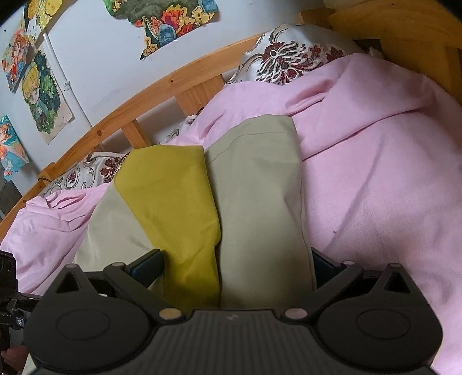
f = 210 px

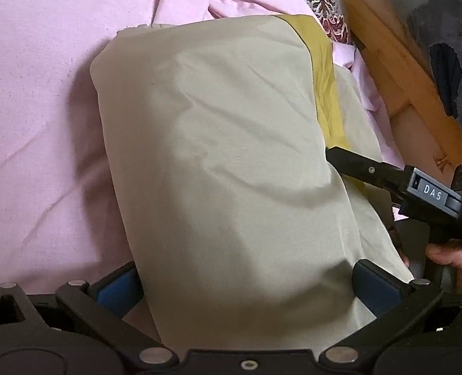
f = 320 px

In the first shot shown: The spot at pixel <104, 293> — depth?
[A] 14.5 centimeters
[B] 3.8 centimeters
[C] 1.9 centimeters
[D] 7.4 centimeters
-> [D]
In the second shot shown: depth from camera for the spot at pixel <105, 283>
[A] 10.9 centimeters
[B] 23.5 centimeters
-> [A]
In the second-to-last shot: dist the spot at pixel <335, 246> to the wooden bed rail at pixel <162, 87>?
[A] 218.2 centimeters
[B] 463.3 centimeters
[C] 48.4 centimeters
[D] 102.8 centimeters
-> [C]
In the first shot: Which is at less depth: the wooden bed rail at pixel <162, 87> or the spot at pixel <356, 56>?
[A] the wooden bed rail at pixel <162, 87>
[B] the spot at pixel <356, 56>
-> [B]
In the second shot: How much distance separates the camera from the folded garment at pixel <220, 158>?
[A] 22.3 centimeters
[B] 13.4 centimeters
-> [B]
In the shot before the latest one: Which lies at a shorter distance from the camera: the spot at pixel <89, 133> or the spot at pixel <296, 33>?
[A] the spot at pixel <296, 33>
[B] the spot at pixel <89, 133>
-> [A]
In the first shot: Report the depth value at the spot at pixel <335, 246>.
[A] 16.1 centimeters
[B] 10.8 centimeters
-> [B]
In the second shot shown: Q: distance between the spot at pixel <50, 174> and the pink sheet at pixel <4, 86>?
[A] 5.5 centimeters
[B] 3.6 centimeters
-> [A]
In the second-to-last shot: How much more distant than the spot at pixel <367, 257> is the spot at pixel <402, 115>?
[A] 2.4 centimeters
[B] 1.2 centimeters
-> [A]
